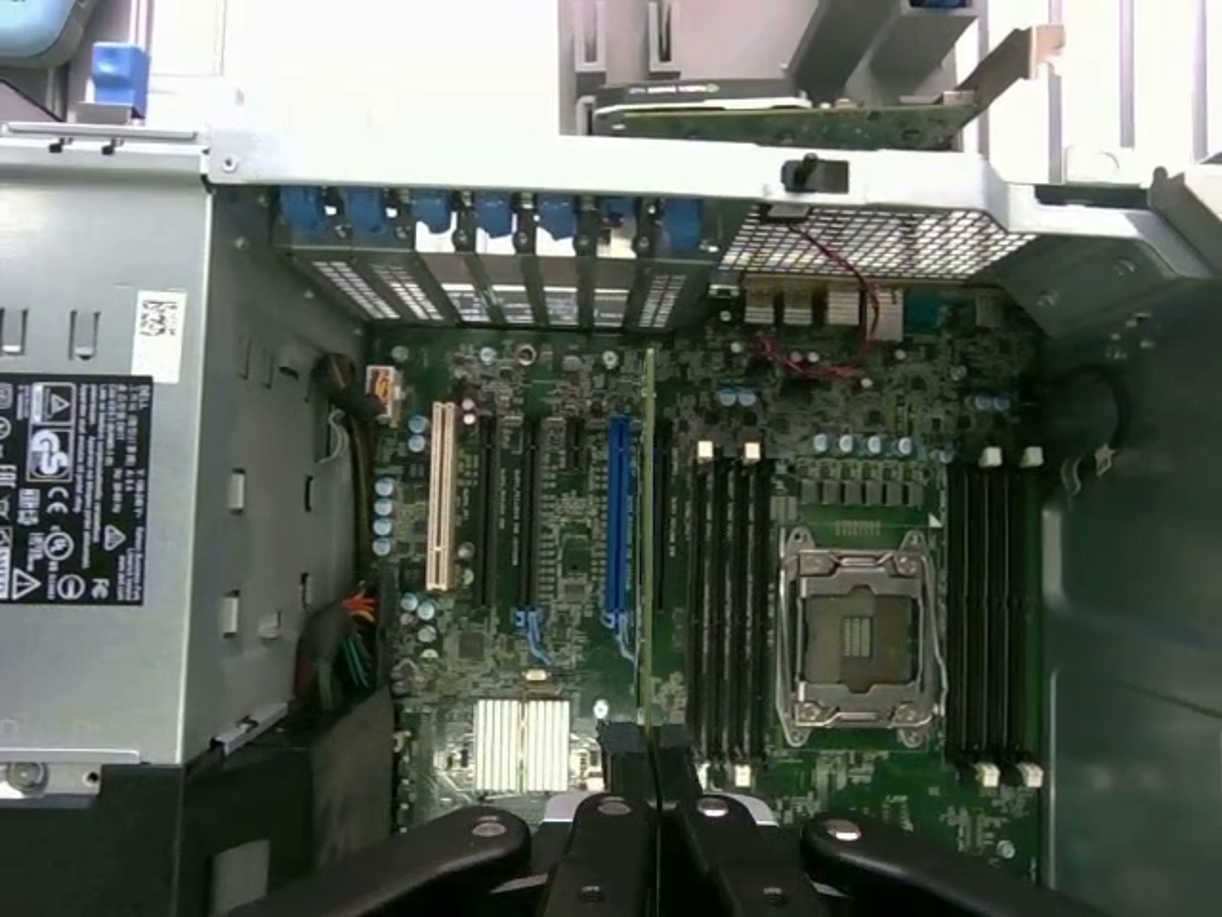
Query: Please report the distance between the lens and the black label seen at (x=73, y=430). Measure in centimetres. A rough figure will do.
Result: Maybe 21 centimetres.
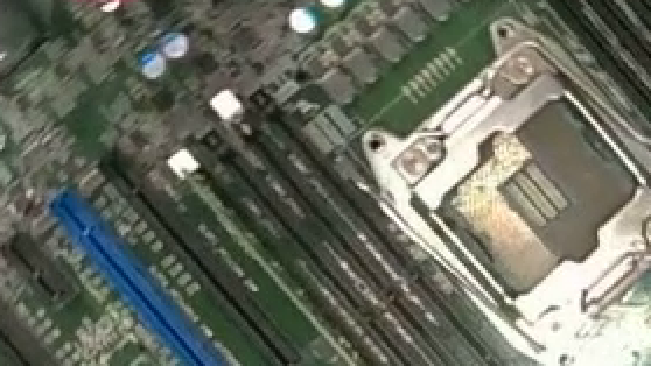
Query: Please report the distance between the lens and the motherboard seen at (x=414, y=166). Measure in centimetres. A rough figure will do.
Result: Maybe 30 centimetres.
